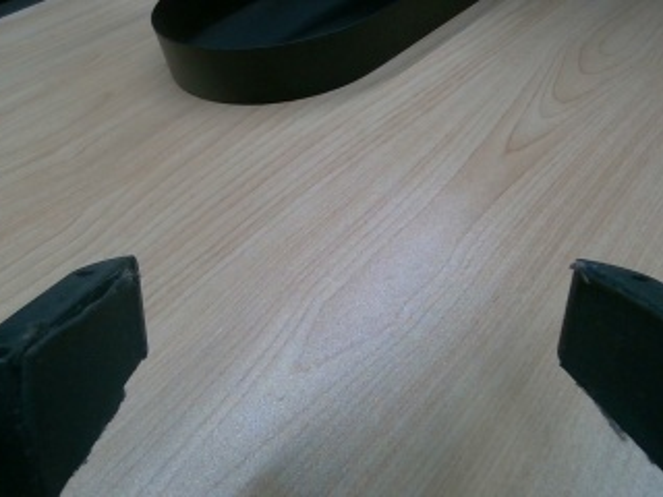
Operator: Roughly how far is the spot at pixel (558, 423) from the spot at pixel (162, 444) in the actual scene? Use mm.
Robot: The real-world distance between the spot at pixel (558, 423) and the spot at pixel (162, 444) is approximately 109 millimeters.
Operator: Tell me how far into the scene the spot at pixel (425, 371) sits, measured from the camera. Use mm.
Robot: The distance from the camera to the spot at pixel (425, 371) comes out to 133 millimeters.
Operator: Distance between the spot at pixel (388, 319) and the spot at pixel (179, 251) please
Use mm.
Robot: The real-world distance between the spot at pixel (388, 319) and the spot at pixel (179, 251) is approximately 87 millimeters.
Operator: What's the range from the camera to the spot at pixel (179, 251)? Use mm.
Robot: The z-distance from the camera to the spot at pixel (179, 251) is 176 millimeters.
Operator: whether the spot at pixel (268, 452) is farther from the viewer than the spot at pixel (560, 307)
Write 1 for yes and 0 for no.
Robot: 0
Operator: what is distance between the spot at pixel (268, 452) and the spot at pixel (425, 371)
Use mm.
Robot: The vector from the spot at pixel (268, 452) to the spot at pixel (425, 371) has a length of 50 millimeters.
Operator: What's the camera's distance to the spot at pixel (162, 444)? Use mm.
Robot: From the viewpoint of this photo, the spot at pixel (162, 444) is 126 millimeters away.
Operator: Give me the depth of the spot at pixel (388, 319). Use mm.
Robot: The spot at pixel (388, 319) lies at roughly 146 millimeters from the camera.
